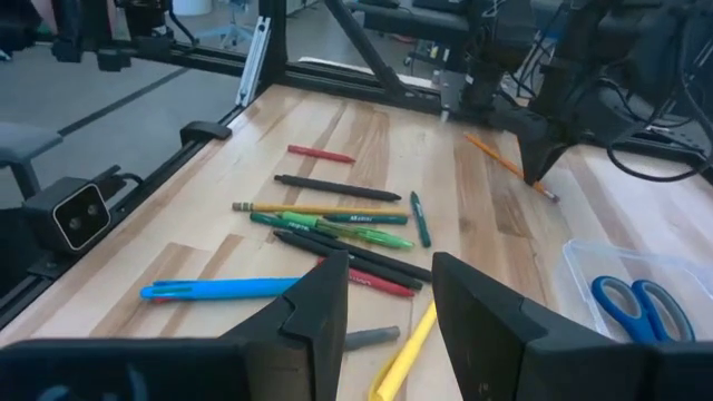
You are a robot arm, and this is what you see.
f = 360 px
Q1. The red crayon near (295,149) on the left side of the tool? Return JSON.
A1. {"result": true}

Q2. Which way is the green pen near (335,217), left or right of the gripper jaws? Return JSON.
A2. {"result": "left"}

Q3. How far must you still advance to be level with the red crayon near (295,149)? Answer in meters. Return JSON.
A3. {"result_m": 0.369}

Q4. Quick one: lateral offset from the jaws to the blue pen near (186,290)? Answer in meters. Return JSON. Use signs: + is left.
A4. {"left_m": 0.141}

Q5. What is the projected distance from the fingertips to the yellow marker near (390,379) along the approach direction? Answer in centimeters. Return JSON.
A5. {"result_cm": 8.9}

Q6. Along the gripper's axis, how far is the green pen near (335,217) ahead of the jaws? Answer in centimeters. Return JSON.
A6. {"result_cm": 24.8}

